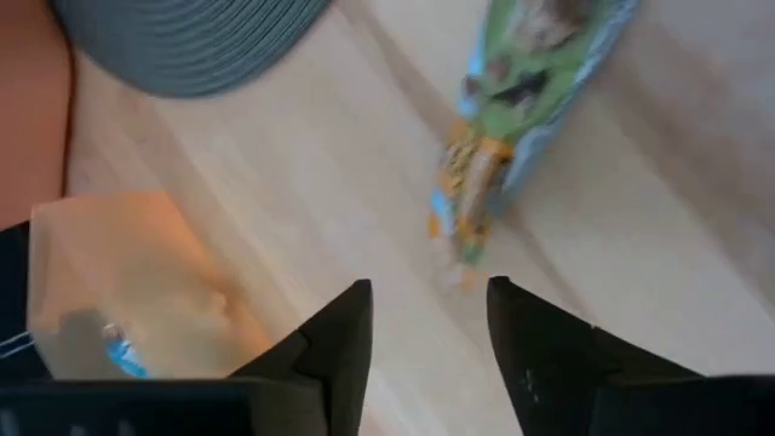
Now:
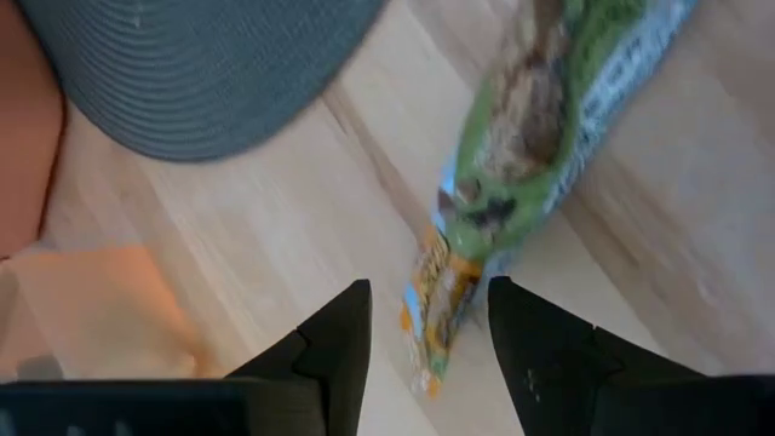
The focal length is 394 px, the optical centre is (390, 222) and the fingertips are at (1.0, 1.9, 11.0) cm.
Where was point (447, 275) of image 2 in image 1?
[478, 158]
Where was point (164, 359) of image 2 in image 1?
[195, 300]
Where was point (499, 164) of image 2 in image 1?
[532, 29]
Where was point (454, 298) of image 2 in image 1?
[487, 180]
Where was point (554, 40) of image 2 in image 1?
out of view
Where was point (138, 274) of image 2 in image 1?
[163, 219]
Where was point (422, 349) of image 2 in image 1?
[452, 244]
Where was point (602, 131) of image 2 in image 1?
out of view
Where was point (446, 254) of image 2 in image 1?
[475, 140]
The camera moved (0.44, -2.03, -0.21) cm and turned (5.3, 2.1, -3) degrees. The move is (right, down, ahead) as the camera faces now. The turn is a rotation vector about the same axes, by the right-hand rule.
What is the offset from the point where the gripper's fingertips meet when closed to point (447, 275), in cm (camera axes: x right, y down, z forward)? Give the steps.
Same point in image 1: (478, 158)
Lens distortion: small
With the camera's turn undone = (478, 158) rotated by (-5.3, -2.1, 3) degrees = (464, 200)
Parallax in y = 200 - 275 = -75 px
Pixels from centre = 200 - 222 = -22 px
Depth = (focal length * move down - pixels from centre * move ahead) / parallax = (394 * (-2.03) - (-22) * (-0.21)) / (-75) = (-799.82 - 4.62) / (-75) = -804.44 / (-75) = 10.7 cm
Right of the camera = (x - centre x) * depth / focal length = (447 - 390) * 10.7 / 394 = 1.5 cm
Down from the camera = (y - centre y) * depth / focal length = (275 - 222) * 10.7 / 394 = 1.4 cm
Offset = (right, down, depth) - fingertips = (1.5, 1.4, 10.7) - (1.0, 1.9, 11.0) = (0.5, -0.5, -0.3) cm
Between the fingers? yes
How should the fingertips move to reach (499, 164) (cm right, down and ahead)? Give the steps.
Same point in image 1: (532, 29)
Lens distortion: small
With the camera's turn undone = (532, 29) rotated by (-5.3, -2.1, 3) degrees = (519, 81)
Parallax in y = 81 - 164 = -83 px
Pixels from centre = 81 - 222 = -141 px
Depth = (focal length * move down - pixels from centre * move ahead) / parallax = (394 * (-2.03) - (-141) * (-0.21)) / (-83) = (-799.82 - 29.61) / (-83) = -829.43 / (-83) = 10.0 cm
Right of the camera = (x - centre x) * depth / focal length = (499 - 390) * 10.0 / 394 = 2.8 cm
Down from the camera = (y - centre y) * depth / focal length = (164 - 222) * 10.0 / 394 = -1.5 cm
Offset = (right, down, depth) - fingertips = (2.8, -1.5, 10.0) - (1.0, 1.9, 11.0) = (1.8, -3.4, -1.0) cm
Between the fingers? no
